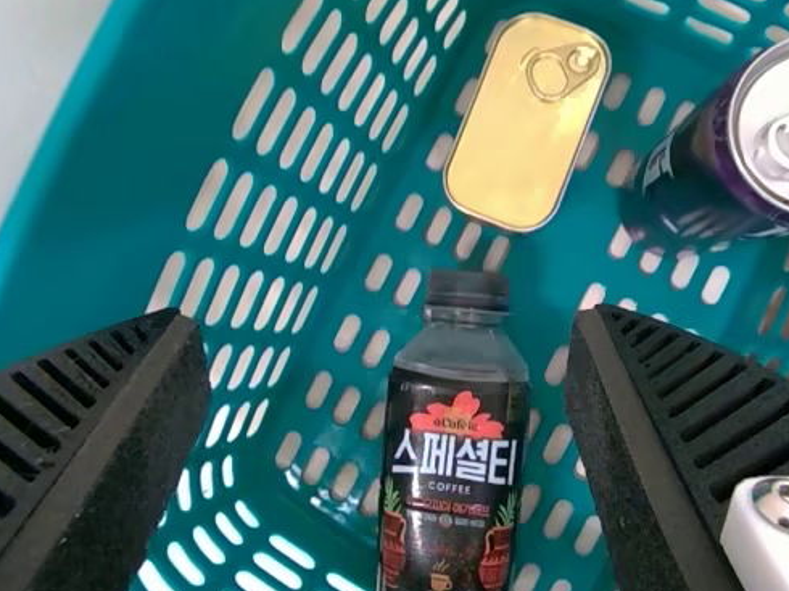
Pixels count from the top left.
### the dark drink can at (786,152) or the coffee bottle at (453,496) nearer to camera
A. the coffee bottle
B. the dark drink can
B.

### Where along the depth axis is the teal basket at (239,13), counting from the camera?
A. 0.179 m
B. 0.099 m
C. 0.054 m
A.

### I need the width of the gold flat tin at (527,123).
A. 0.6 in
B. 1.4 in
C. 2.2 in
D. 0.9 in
C.

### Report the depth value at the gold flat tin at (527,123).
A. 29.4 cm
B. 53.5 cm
A.

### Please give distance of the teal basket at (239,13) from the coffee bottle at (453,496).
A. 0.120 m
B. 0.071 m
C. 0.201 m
C.

